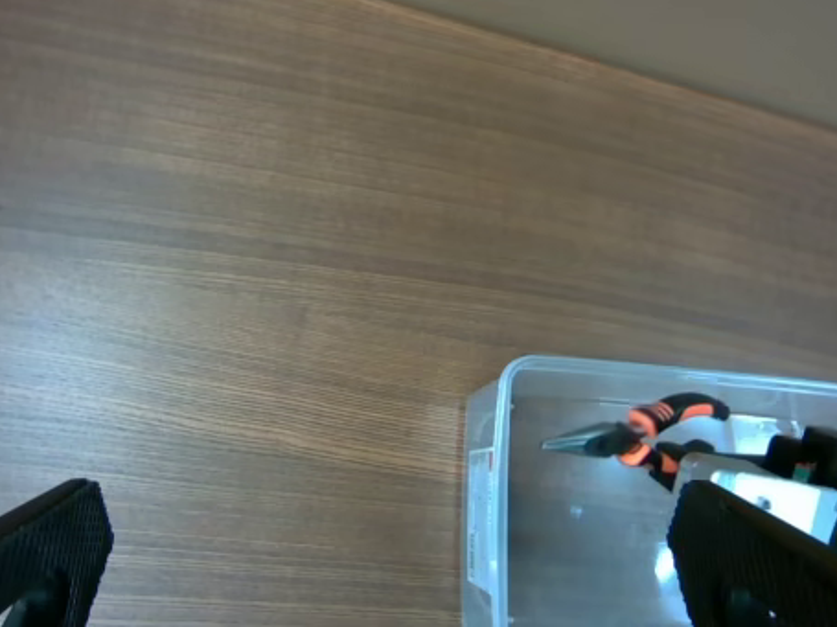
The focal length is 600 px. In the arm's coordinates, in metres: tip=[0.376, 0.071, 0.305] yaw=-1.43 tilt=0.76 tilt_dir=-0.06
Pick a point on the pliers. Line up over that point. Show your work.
Pliers: pixel (624, 449)
Where the gripper would land: (304, 478)
Error right in the image ≈ 0.201 m
Error up in the image ≈ 0.019 m
Image right, in the arm's axes = (cos(yaw), sin(yaw)) = (cos(-1.43), sin(-1.43)) = (0.140, -0.990)
Image up, in the arm's axes = (-sin(yaw), cos(yaw)) = (0.990, 0.140)
Move = error right × image right + error up × image up = 0.201 × (0.140, -0.990) + 0.019 × (0.990, 0.140) = (0.047, -0.196) m
New position = tip + move = (0.376, 0.071) + (0.047, -0.196) = (0.423, -0.125) m
Length of the move = √(0.047² + (-0.196)²) = 0.202 m
Lined up before moving (within 0.02 m)? 0.202 ≥ 0.02, so no
